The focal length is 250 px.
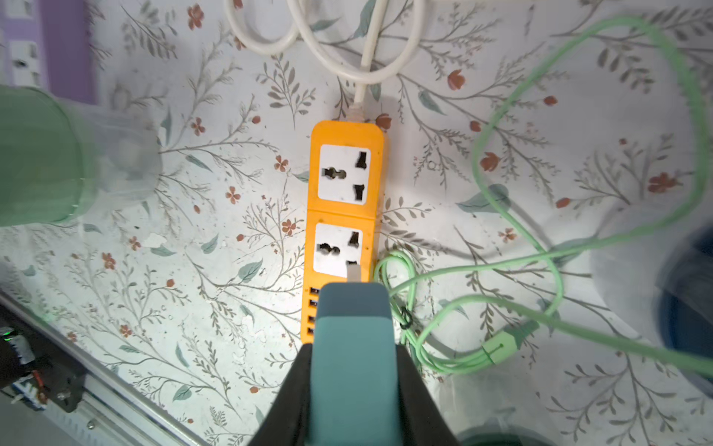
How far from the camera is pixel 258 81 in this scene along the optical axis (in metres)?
0.199

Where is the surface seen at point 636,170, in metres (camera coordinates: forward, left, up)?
(0.152, -0.174, 0.027)

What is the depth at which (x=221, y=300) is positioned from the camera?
246mm

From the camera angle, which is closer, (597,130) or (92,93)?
(597,130)

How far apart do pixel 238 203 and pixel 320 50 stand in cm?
13.5

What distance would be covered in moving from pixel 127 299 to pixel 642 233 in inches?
17.94

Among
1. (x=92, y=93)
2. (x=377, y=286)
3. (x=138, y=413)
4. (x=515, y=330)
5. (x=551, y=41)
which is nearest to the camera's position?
(x=377, y=286)

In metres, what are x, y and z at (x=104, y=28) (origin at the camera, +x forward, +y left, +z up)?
(0.224, 0.225, 0.160)

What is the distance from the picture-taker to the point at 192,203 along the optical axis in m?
0.234

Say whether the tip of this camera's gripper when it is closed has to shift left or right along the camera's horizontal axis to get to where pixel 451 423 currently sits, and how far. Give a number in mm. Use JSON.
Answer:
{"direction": "right", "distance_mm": 64}

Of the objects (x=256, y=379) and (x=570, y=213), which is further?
(x=256, y=379)

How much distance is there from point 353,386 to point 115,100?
1.035ft

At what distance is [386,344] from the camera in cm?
7.8

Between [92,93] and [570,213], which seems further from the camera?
[92,93]

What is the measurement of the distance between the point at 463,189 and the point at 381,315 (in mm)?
127

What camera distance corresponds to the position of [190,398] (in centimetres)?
28.0

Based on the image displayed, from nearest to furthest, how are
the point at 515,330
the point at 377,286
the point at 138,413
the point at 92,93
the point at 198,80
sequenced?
1. the point at 377,286
2. the point at 515,330
3. the point at 198,80
4. the point at 92,93
5. the point at 138,413

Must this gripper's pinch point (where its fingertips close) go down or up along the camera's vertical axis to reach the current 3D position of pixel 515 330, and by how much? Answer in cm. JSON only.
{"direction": "down", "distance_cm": 2.7}

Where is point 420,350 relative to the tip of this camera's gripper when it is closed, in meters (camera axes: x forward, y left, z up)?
(0.105, -0.053, -0.048)

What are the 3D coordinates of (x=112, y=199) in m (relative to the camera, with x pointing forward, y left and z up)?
(0.203, 0.197, 0.015)

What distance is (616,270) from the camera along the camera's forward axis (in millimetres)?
164

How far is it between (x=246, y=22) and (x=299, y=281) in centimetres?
19.9

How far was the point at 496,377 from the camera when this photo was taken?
189 mm

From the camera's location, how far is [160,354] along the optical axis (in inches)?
10.98

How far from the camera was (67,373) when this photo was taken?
0.306m

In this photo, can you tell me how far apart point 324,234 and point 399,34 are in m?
0.138

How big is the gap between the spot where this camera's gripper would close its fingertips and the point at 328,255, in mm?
88
